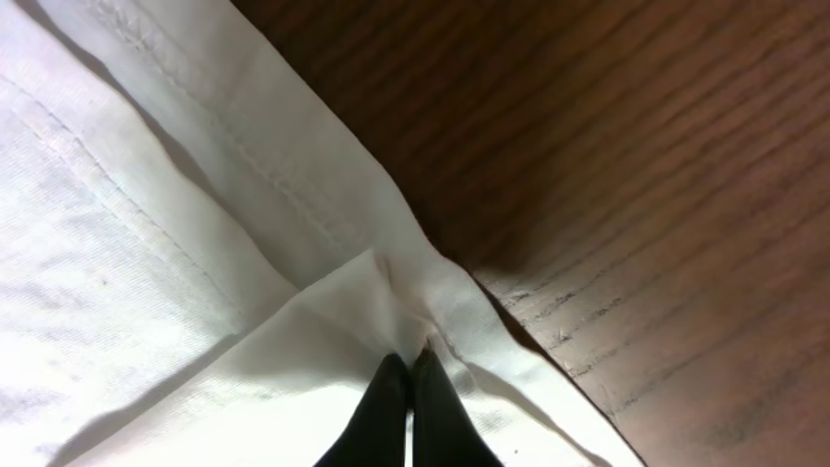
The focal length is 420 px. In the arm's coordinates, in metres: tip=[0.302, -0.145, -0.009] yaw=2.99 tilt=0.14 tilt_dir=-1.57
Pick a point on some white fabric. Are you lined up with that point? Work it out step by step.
White fabric: pixel (148, 83)
Where the gripper would land: (410, 376)
Gap right in the picture ≈ -0.051 m
Gap up in the picture ≈ 0.064 m
Picture right, in the arm's axes = (cos(yaw), sin(yaw)) = (cos(2.99), sin(2.99)) = (-0.989, 0.151)
Picture up, in the arm's axes = (-sin(yaw), cos(yaw)) = (-0.151, -0.989)
Move = gap right * picture right + gap up * picture up = -0.051 * (-0.989, 0.151) + 0.064 * (-0.151, -0.989) = (0.041, -0.071) m
Goal = tip + move = (0.302, -0.145) + (0.041, -0.071) = (0.343, -0.216) m
Distance to move = sqrt(0.041^2 + (-0.071)^2) = 0.082 m
Lined up (within 0.02 m)? 0.082 >= 0.02, so no
